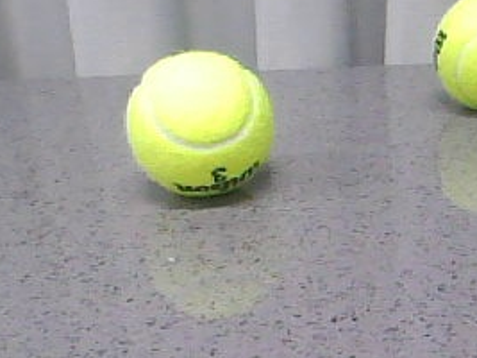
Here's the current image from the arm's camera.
From the image, the width of the ball at (197,117) is estimated at 7.0 cm.
The camera depth at the ball at (197,117) is 40.3 cm.
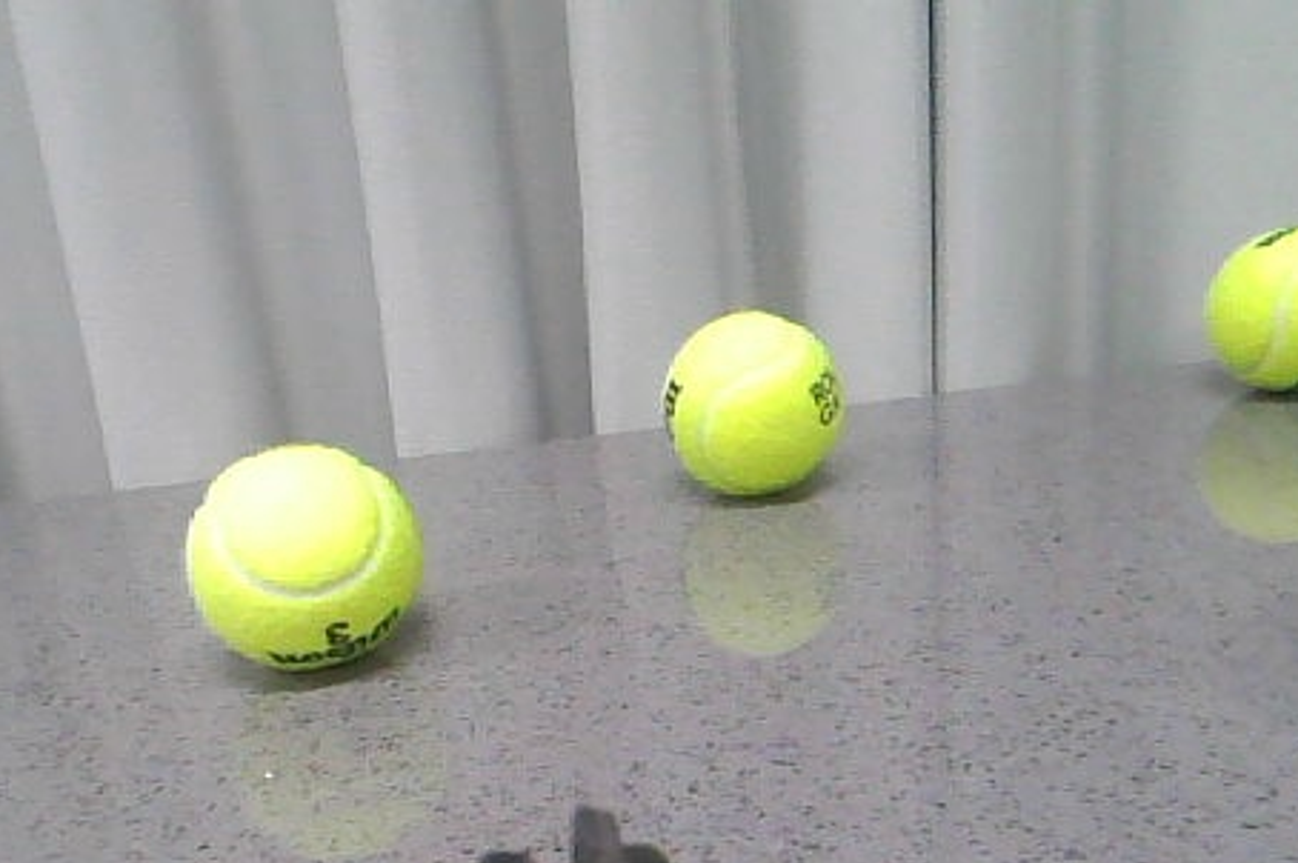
The camera depth at the ball at (304,541) is 41.3 cm.
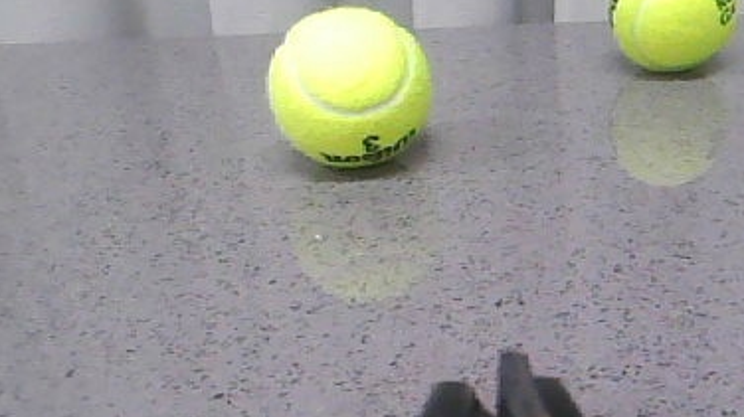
The camera depth at the ball at (347,78) is 40.4 cm.
